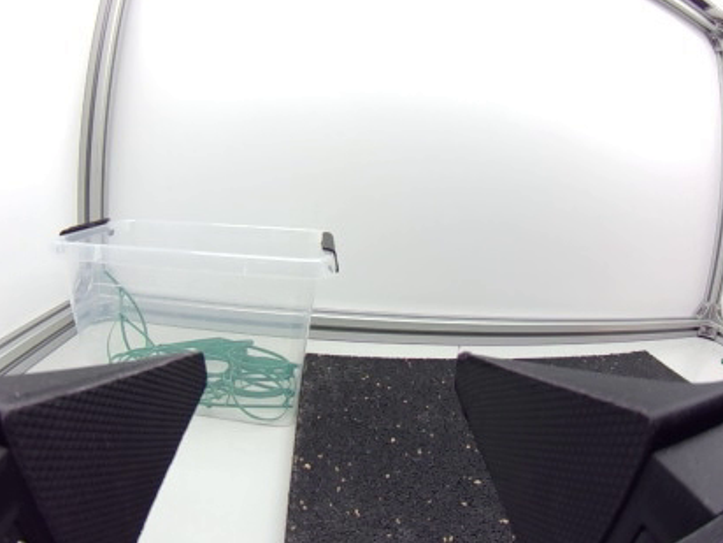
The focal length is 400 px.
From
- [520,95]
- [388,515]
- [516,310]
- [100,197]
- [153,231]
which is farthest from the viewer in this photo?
[516,310]

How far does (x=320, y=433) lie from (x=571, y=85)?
2.242 feet

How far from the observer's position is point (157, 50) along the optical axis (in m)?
0.517

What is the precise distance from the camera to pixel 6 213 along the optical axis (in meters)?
0.347

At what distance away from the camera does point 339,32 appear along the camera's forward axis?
0.542m

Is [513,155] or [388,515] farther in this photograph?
[513,155]

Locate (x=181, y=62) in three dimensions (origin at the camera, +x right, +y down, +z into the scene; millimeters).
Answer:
(-284, -336, 528)

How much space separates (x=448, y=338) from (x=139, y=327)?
0.461 metres

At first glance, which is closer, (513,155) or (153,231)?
(153,231)

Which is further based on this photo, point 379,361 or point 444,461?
point 379,361

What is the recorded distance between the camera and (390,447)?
1.112ft

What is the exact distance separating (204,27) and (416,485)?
26.73 inches

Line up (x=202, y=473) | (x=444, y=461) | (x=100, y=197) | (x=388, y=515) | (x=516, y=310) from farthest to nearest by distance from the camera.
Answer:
(x=516, y=310) → (x=100, y=197) → (x=444, y=461) → (x=202, y=473) → (x=388, y=515)

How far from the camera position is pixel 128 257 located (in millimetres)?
298

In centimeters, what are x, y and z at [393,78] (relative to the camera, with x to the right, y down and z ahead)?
(5.5, -29.9, 56.8)

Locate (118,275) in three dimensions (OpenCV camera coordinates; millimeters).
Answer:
(-216, 5, 309)

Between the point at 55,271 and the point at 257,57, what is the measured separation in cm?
45.8

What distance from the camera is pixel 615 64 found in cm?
58.6

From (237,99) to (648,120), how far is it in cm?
78.9

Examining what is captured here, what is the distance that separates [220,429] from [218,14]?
0.599m

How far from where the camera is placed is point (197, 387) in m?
0.097

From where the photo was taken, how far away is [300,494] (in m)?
0.267

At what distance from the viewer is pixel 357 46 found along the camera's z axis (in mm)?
550
